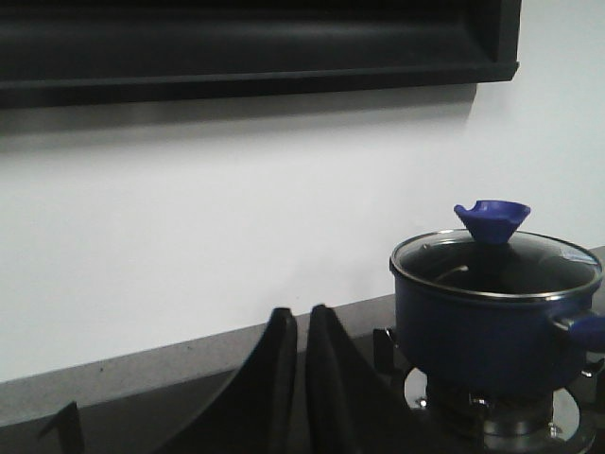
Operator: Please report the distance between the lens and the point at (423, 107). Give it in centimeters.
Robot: Maybe 64.7 centimeters.
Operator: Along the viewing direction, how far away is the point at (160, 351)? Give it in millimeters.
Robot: The point at (160, 351) sits about 572 millimeters away.
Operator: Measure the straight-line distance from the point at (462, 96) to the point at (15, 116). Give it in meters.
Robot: I'd say 0.554 meters.
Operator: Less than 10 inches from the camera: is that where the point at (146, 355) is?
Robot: No.
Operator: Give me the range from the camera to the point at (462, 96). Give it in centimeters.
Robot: Somewhere near 66.5 centimeters.
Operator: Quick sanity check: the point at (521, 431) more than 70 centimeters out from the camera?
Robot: No.
